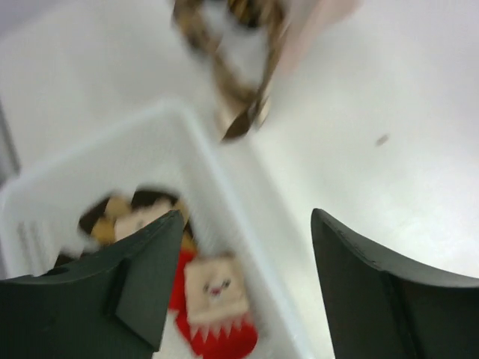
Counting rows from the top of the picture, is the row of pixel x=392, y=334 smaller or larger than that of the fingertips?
larger
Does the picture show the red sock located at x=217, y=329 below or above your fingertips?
below
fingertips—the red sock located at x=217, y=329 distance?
9.9 inches
